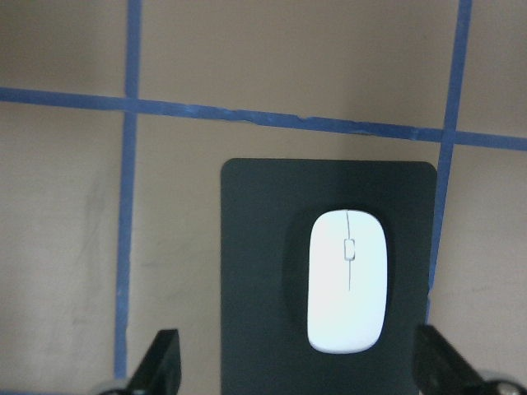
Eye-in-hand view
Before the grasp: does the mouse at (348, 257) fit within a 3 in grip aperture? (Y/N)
Y

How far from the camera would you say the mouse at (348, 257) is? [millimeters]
Maybe 290 mm.

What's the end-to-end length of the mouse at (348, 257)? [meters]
0.113 m.

